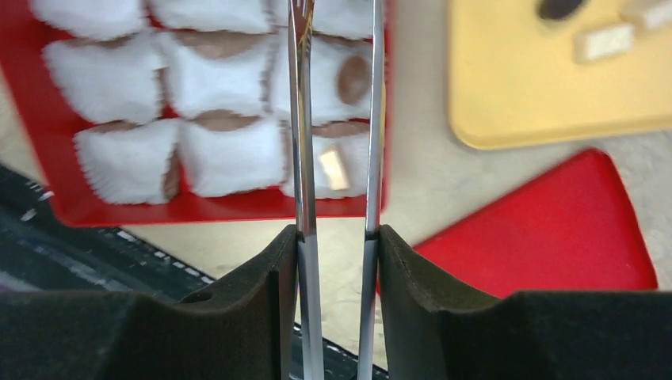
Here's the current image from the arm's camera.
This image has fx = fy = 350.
Does the camera see the point at (571, 356) at a greater distance than the point at (199, 220)? Write 1 for yes and 0 for no. -> 0
Depth of the red square box @ (158, 207) from the viewer (cm)? -> 28.4
What's the distance to the point at (319, 200) from the camera position (cm)? -> 29.3
Which is nearer to us in this shot, the point at (460, 145) or the point at (466, 272)? -> point at (460, 145)
